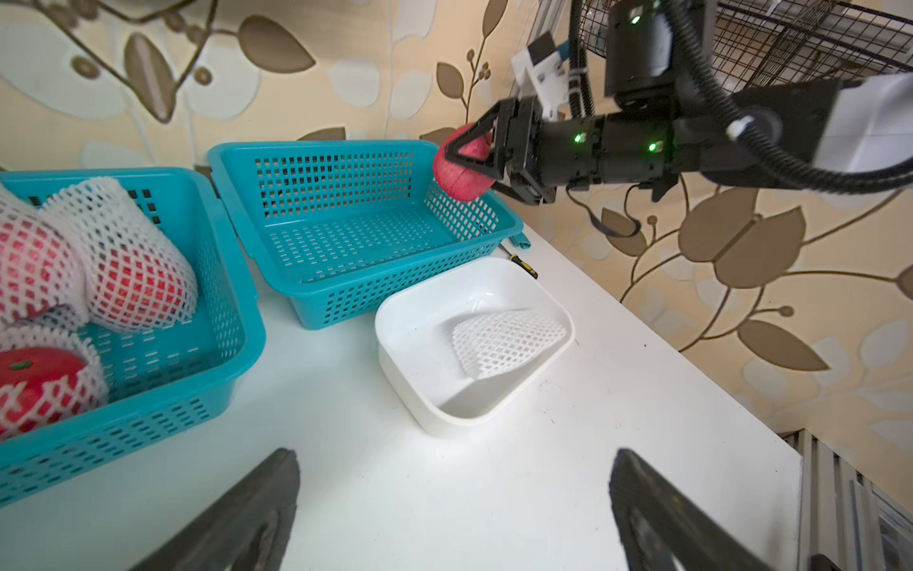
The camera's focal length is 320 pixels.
up/down in my cam frame to face the bare apple at pixel (460, 176)
=> up
What side-to-side motion aligns the claw with the bare apple at pixel (460, 176)?
=> right by 0.6 cm
Identify whether the empty basket at pixel (344, 287) is left or right of the gripper in the image.
=> left
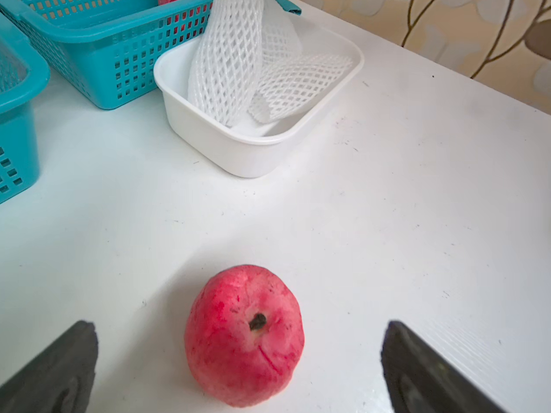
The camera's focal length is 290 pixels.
up/down in my cam frame to face the bare red apple at pixel (244, 335)
=> down
What side-to-side motion aligns the claw with the bare red apple at pixel (244, 335)?
=> right by 0.2 cm
